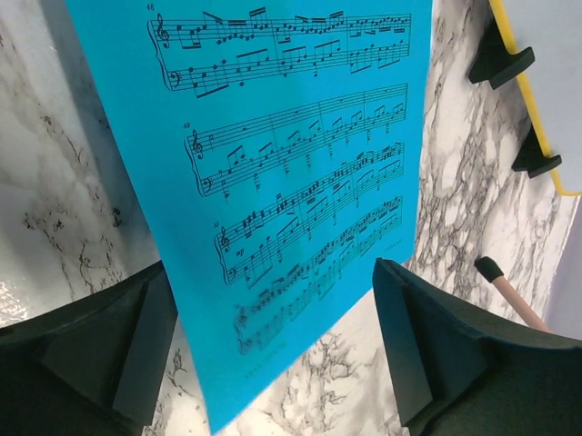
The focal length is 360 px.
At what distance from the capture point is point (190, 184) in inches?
5.67

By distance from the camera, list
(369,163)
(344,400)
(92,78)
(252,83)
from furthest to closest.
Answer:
(344,400)
(369,163)
(252,83)
(92,78)

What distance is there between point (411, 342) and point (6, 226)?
0.473ft

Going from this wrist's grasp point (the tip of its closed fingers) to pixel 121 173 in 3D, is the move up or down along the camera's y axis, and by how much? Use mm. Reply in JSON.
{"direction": "up", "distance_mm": 39}

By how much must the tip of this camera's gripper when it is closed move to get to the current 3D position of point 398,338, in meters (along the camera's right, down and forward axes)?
(0.040, 0.018, -0.035)

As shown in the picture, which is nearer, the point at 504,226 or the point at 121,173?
the point at 121,173

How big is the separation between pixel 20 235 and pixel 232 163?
0.277 ft

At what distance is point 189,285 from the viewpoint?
0.151m

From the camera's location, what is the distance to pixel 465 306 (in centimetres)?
9.2

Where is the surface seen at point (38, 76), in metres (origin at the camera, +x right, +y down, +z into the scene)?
(-0.087, -0.050, 0.120)

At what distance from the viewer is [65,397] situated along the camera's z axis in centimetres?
7.1

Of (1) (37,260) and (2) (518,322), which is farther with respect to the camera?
(2) (518,322)

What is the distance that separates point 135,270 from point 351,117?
5.45 inches

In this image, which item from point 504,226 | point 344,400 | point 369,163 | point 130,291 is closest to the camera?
point 130,291

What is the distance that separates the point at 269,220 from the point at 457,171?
0.671 ft

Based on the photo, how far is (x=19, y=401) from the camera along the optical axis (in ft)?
0.199

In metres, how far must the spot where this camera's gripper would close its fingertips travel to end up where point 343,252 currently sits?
0.088

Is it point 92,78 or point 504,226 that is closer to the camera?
point 92,78

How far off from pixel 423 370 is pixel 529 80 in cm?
27.5

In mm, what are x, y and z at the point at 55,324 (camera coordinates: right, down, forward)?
(-53, 23, 78)

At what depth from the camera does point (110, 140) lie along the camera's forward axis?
0.139 meters

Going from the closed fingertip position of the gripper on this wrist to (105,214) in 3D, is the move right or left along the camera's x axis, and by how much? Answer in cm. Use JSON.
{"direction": "left", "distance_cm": 7.2}

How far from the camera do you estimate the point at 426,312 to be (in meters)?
0.091

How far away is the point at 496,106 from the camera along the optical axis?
0.310 metres

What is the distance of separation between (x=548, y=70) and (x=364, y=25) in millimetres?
170

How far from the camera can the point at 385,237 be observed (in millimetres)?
260

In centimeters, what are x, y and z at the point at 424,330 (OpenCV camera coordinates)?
(3.4, 2.8, 9.1)
